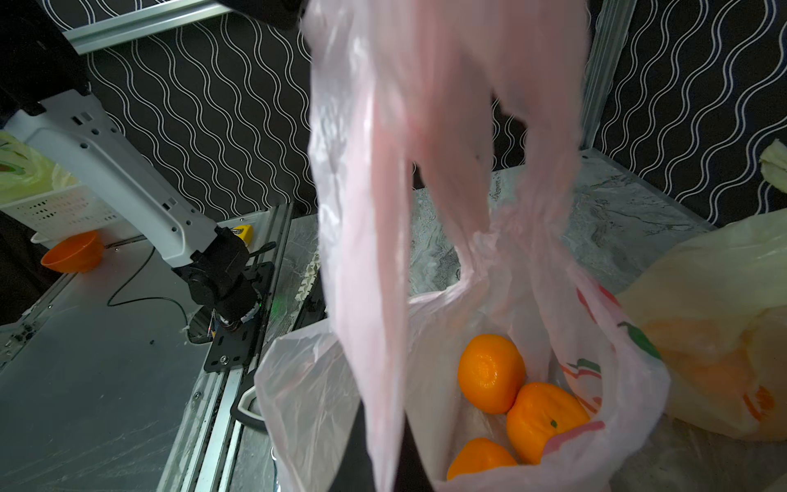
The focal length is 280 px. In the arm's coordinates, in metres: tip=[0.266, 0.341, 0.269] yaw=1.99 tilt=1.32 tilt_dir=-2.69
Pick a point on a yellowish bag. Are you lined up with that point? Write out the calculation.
Yellowish bag: pixel (706, 303)
Spot straight below the gripper: (383, 398)
Error right in the image ≈ 0.252 m
Error up in the image ≈ 0.104 m
Image right, in the arm's axes = (cos(yaw), sin(yaw)) = (cos(1.99), sin(1.99)) = (-0.407, 0.913)
Image up, in the arm's axes = (-sin(yaw), cos(yaw)) = (-0.913, -0.407)
Move = error right * image right + error up * image up = 0.252 * (-0.407, 0.913) + 0.104 * (-0.913, -0.407) = (-0.198, 0.188) m
Target = tip + move = (0.266, 0.341) + (-0.198, 0.188) = (0.068, 0.529) m
Distance to move = sqrt((-0.198)^2 + 0.188^2) = 0.273 m
Lined up (within 0.02 m)? 0.273 >= 0.02, so no
